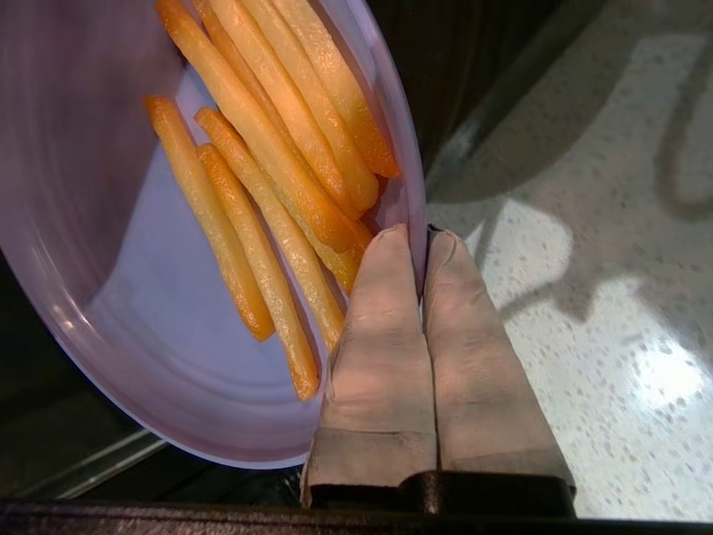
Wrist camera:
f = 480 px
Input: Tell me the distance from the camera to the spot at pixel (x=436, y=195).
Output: roughly 22.9 cm
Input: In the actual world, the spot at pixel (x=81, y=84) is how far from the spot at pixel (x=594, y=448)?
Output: roughly 25.9 cm
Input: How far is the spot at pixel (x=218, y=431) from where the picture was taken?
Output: roughly 17.9 cm
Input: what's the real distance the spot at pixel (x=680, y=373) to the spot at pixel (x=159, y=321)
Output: roughly 20.6 cm
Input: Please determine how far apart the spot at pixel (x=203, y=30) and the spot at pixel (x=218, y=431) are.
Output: roughly 14.1 cm
